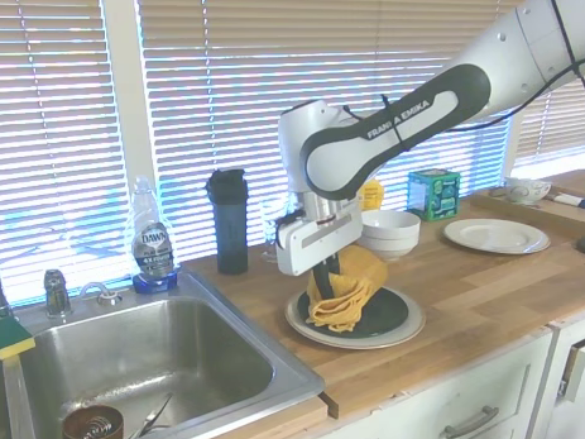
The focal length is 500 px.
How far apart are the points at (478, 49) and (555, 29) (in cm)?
7.8
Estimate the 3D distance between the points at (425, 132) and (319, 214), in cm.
23.4
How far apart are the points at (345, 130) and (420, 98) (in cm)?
9.8
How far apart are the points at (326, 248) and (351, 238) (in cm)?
7.3
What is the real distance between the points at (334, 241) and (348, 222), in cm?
5.0
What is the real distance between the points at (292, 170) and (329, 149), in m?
0.138
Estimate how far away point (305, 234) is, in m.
0.812
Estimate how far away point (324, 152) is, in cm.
66.4
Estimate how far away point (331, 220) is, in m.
0.833
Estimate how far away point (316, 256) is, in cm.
84.0
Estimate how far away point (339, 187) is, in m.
0.677
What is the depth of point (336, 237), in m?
0.871
